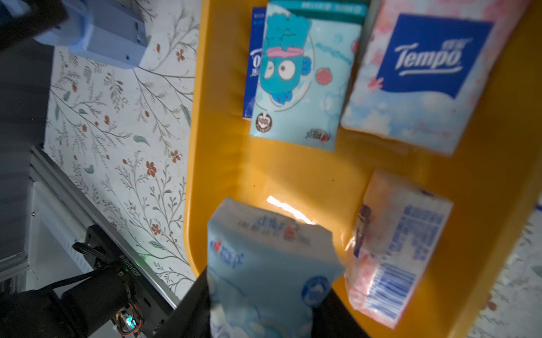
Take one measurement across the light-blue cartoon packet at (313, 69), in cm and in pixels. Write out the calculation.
Actual size ≈ 4.9 cm
Edges: (261, 59), (349, 76)
Size in pixels = √((349 - 261)² + (76 - 59)²) = 90 px
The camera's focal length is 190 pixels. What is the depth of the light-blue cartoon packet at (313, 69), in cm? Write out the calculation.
Distance from the camera = focal length · actual size / size in pixels = 190 · 4.9 / 90 = 10.3 cm
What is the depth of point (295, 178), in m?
0.170
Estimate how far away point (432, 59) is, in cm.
8.1
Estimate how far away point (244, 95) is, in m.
0.144
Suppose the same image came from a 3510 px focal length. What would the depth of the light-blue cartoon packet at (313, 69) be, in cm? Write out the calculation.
Distance from the camera = focal length · actual size / size in pixels = 3510 · 4.9 / 90 = 191.1 cm
